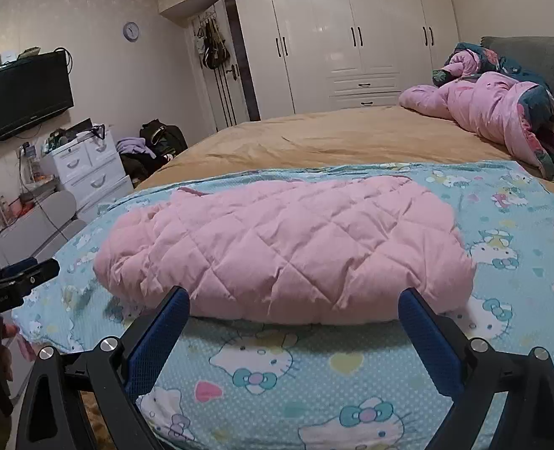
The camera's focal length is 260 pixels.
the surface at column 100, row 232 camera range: 0.668 meters
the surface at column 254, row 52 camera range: 2.323 meters
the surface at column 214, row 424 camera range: 0.208 meters
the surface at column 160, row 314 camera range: 0.092 meters
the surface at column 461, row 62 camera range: 0.992 meters
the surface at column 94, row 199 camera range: 1.386 meters
